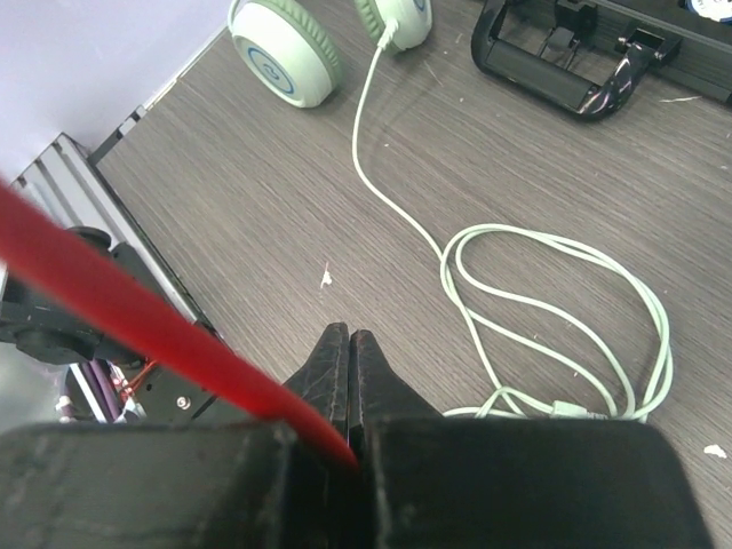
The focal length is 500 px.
**Question:** Which sits further from the lens, pixel [76, 326] or pixel [72, 408]?
[a] pixel [72, 408] [b] pixel [76, 326]
**Answer:** [a] pixel [72, 408]

**Question:** What's the depth to pixel [36, 440]?
[a] 0.3 inches [b] 1.3 inches [c] 0.7 inches
**Answer:** [b] 1.3 inches

**Question:** depth check: pixel [692, 479] vs pixel [464, 31], which is farther
[a] pixel [692, 479] [b] pixel [464, 31]
**Answer:** [b] pixel [464, 31]

**Question:** Using depth, how far is pixel [464, 31] from pixel [36, 440]?
[a] 19.0 inches [b] 36.1 inches
**Answer:** [a] 19.0 inches

**Question:** What depth would a depth sensor at the camera report for pixel [251, 81]?
[a] 43.0 inches [b] 91.5 inches [c] 20.3 inches
**Answer:** [c] 20.3 inches

**Question:** I'd like the distance from the camera to pixel [471, 307].
[a] 7.3 inches [b] 14.1 inches
**Answer:** [b] 14.1 inches

**Question:** how far between pixel [692, 479] and pixel [76, 326]
[a] 28.7 inches [b] 53.3 inches [c] 15.4 inches
**Answer:** [c] 15.4 inches

